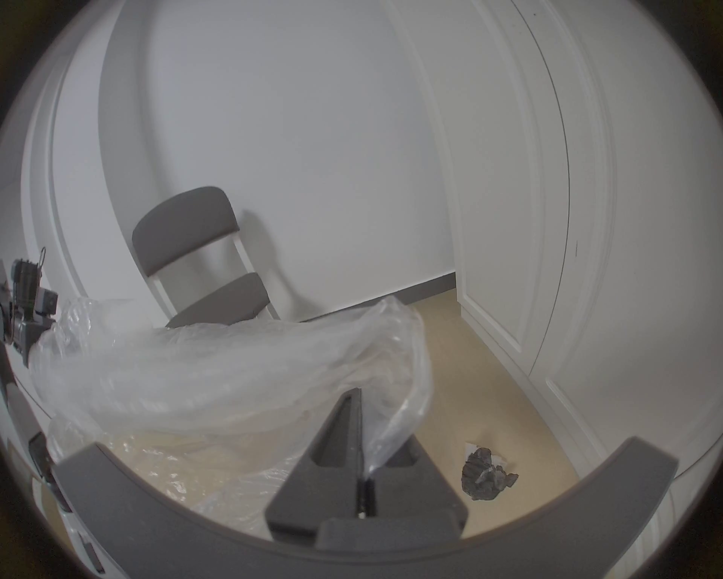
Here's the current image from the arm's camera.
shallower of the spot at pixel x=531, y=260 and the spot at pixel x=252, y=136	The spot at pixel x=531, y=260
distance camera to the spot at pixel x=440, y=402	19.5 inches
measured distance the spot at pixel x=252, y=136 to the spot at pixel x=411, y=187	25.6 inches
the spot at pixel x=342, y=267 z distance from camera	32.6 inches
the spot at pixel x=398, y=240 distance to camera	31.6 inches
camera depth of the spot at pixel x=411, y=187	27.9 inches
